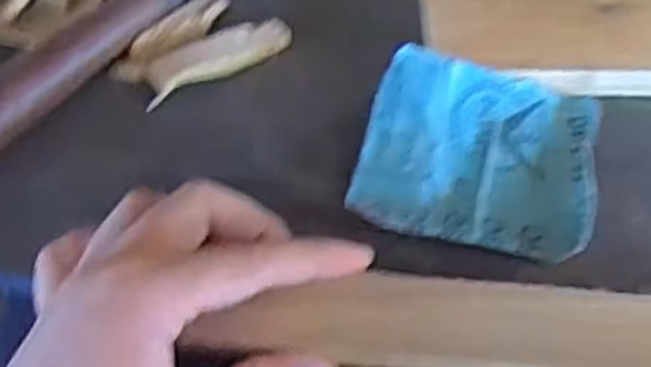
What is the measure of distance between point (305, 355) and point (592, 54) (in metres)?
0.200

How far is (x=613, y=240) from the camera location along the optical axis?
0.323 metres

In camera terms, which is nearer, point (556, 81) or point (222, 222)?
point (222, 222)

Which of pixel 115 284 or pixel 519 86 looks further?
pixel 519 86

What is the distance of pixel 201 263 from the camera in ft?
0.875

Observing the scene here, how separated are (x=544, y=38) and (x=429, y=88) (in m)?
0.070

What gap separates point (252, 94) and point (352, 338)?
0.440ft

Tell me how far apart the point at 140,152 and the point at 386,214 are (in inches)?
4.43

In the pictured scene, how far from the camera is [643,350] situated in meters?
0.286

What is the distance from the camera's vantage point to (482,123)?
0.353 metres

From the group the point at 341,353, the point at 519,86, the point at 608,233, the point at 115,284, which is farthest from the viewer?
the point at 519,86

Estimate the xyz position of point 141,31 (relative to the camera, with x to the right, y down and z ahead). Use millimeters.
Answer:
(-90, -74, 386)

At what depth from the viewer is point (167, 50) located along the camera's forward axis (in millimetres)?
385

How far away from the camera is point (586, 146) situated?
1.146ft

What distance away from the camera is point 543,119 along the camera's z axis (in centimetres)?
36.1

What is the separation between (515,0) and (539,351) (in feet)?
0.584

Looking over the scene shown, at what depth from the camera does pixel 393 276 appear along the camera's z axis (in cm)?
30.4

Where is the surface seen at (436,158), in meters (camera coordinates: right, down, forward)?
(0.046, -0.011, 0.344)

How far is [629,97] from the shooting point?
1.193 ft

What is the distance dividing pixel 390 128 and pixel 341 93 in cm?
4.1

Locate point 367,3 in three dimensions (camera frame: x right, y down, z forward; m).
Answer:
(0.021, -0.091, 0.406)

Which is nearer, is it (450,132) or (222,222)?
(222,222)

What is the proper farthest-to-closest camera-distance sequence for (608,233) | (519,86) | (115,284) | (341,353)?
(519,86)
(608,233)
(341,353)
(115,284)
